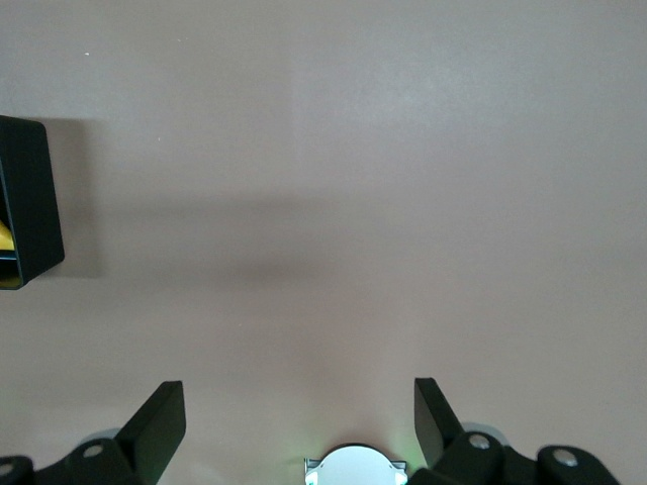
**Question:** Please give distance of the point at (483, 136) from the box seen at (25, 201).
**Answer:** 0.657m

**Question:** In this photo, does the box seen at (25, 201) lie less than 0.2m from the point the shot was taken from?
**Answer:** nope

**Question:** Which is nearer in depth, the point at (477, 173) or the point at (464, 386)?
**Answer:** the point at (477, 173)

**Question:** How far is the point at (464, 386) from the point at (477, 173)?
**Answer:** 0.364m

